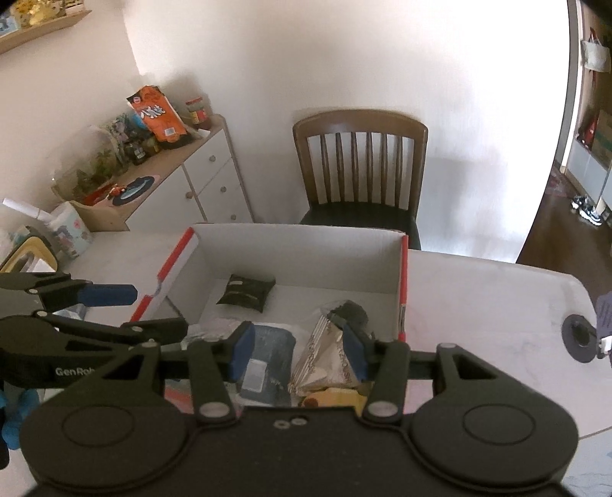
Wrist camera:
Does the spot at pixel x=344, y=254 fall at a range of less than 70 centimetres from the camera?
yes
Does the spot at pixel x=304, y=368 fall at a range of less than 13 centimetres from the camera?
no
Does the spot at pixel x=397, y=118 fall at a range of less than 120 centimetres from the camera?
yes
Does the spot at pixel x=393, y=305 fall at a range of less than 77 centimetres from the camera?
yes
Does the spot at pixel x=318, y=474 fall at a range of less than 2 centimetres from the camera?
no
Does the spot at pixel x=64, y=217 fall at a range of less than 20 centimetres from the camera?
no
